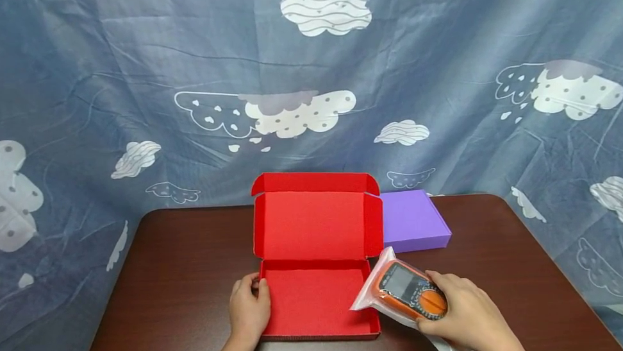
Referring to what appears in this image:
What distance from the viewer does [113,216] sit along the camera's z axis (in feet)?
2.048

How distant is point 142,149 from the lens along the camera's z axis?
2.062 feet

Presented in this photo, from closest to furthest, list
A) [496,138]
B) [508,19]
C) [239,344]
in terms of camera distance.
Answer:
[239,344] → [508,19] → [496,138]

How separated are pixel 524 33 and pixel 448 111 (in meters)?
0.185

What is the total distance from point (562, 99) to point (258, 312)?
81.2cm

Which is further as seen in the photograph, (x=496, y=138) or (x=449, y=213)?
(x=449, y=213)

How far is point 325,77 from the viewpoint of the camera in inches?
20.17

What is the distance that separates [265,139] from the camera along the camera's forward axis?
0.603 m

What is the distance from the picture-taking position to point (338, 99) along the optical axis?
1.845 ft

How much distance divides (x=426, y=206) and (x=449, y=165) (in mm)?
145

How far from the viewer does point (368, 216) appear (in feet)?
2.074

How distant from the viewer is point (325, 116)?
59.1 centimetres

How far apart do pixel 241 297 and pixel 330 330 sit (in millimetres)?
185

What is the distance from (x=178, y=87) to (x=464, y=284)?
0.585 meters

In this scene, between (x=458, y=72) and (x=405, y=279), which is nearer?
(x=405, y=279)

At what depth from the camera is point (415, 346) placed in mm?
557

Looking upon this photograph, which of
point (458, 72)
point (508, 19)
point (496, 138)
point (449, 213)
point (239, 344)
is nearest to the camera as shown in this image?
point (239, 344)

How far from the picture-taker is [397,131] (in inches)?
28.45

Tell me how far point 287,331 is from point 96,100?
0.573 metres

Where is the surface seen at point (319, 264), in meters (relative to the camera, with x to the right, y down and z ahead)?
(0.019, 0.222, 0.646)

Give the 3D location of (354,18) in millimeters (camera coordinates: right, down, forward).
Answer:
(62, -251, 452)

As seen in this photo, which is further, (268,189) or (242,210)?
(242,210)

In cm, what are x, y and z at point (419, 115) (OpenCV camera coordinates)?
(24.9, -15.2, 69.8)
